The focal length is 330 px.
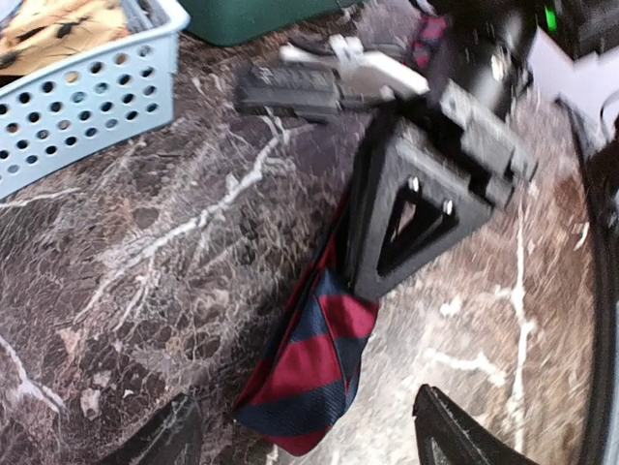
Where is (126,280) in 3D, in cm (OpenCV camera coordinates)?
(-9.8, 2.6, 16.7)

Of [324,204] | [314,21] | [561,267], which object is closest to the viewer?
[324,204]

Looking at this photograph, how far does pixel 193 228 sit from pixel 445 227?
14.0cm

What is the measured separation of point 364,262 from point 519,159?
0.09 m

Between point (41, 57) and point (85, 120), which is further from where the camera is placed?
point (85, 120)

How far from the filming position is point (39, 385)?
127mm

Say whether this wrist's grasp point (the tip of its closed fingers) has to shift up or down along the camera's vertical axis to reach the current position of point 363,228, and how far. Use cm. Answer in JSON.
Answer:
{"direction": "up", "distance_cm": 5.7}

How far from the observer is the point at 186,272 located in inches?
6.96

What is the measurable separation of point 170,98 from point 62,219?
10.7cm

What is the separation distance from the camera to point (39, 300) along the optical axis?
14.7 centimetres

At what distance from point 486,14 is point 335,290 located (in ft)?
0.55

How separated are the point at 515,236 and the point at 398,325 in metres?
0.15

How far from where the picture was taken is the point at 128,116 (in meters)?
0.19

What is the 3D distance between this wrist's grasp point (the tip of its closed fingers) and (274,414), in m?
0.04

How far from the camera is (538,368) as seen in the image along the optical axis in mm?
191

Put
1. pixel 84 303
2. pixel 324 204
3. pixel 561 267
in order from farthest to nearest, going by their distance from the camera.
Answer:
pixel 561 267
pixel 324 204
pixel 84 303

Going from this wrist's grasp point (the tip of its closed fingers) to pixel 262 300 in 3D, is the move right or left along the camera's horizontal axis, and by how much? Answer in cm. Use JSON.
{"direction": "left", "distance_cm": 2.4}

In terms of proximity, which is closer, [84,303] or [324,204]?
[84,303]

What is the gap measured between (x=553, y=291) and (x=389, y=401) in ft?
0.61

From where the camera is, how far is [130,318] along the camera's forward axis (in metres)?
0.16

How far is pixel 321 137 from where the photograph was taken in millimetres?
246

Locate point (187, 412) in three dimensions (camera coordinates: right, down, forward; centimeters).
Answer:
(-3.3, 5.1, 8.2)

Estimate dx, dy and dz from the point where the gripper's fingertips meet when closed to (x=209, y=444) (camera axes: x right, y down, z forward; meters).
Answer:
(-0.048, 0.050, 0.045)

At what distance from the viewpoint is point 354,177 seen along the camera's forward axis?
0.18 m

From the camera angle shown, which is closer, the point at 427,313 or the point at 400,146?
the point at 400,146

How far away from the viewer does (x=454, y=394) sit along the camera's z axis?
0.17 m

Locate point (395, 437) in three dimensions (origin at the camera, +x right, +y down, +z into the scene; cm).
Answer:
(5.2, 11.3, 15.6)
